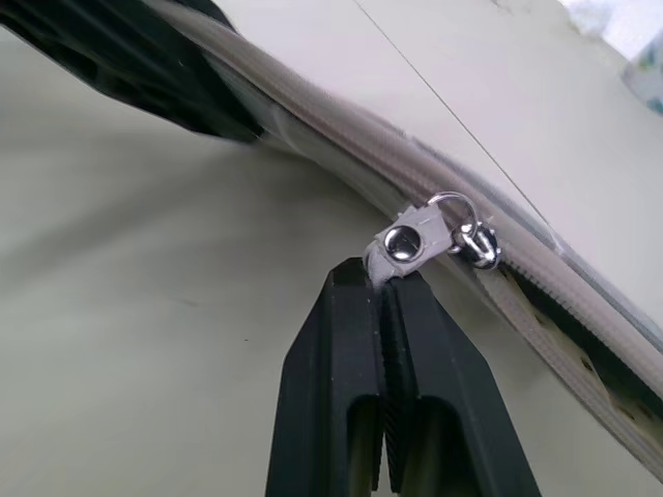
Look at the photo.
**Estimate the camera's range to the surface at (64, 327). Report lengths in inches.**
4.4

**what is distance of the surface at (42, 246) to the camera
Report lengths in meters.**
0.123

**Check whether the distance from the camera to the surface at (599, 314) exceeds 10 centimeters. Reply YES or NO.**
NO

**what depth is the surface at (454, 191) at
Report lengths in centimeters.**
8.3

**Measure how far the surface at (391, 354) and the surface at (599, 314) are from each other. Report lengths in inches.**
1.4

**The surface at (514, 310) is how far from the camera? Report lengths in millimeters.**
80

